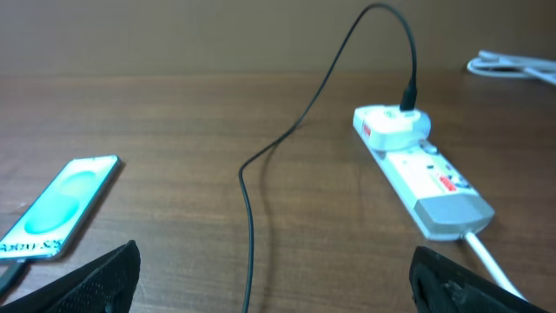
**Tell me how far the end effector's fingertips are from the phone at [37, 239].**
27.8 centimeters

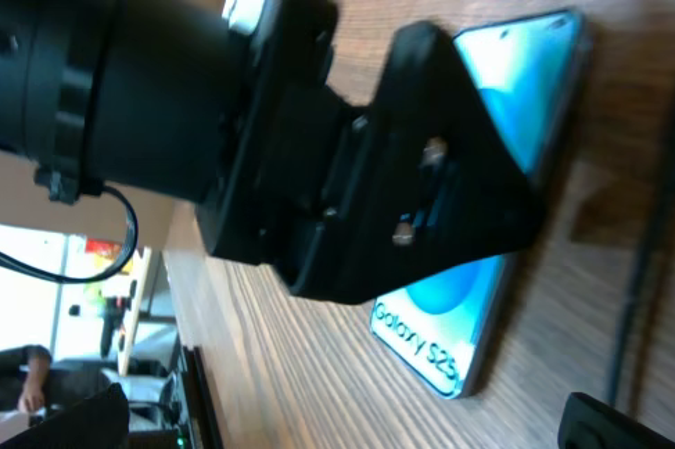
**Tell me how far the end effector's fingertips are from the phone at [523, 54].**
14.1 centimeters

